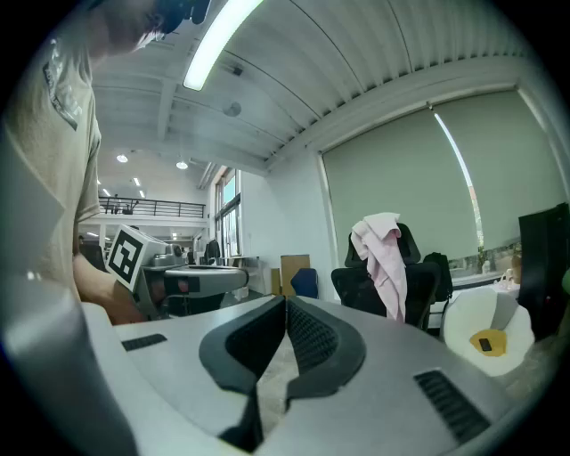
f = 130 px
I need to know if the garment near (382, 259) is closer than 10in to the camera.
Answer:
No
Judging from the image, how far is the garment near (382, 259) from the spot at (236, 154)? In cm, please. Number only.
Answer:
267.7
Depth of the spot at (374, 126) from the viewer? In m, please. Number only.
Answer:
1.424
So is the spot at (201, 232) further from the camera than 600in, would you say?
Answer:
No
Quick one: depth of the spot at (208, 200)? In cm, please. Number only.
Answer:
675.3
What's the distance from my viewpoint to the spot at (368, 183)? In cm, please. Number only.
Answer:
157.7
